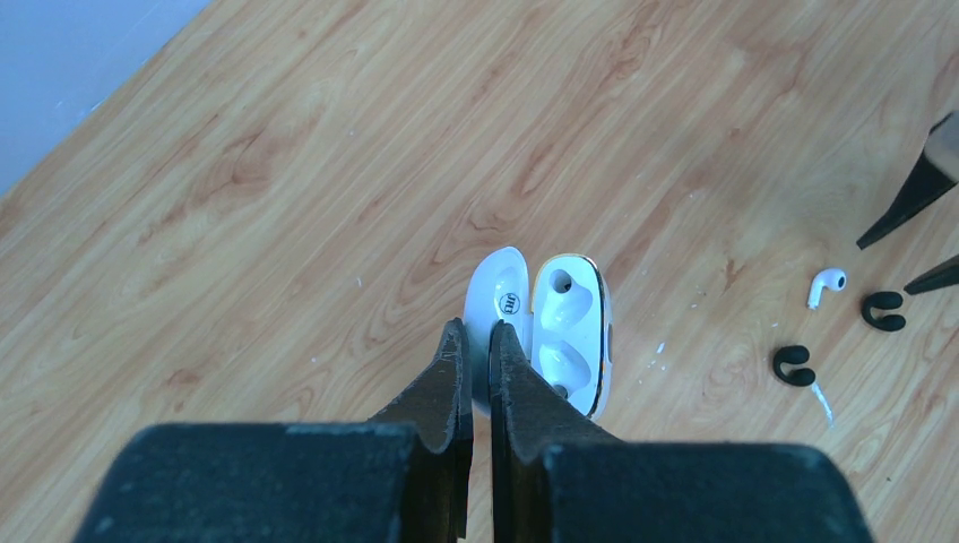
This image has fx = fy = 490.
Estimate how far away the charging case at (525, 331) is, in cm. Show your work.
Actual size: about 4.5 cm
Endpoints: (466, 328), (610, 336)
Apparent size = sqrt((610 - 466)^2 + (336 - 328)^2) = 144 px
Depth = focal length * actual size / apparent size = 490 * 4.5 / 144 = 15.3 cm
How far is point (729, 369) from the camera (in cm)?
32.6
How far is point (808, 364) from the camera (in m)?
0.322
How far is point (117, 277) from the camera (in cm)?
38.0
